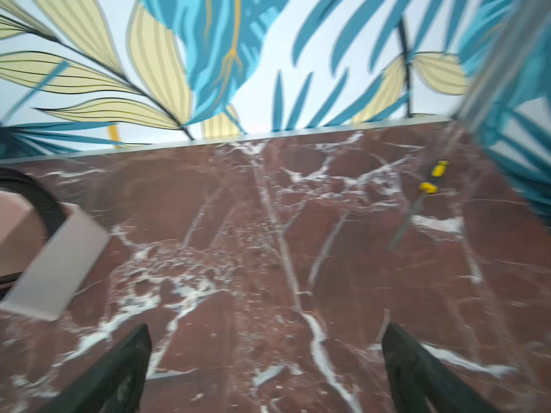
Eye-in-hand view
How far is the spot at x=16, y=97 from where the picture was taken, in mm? That's 382 mm.
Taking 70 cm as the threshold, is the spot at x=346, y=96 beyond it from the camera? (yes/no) No.
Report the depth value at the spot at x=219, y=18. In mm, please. 328 mm.
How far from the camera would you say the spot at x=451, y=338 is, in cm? 25.1 cm from the camera.
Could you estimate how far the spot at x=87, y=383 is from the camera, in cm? Approximately 6.4 cm.
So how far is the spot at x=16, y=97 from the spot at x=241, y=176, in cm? Estimated: 41.9 cm.
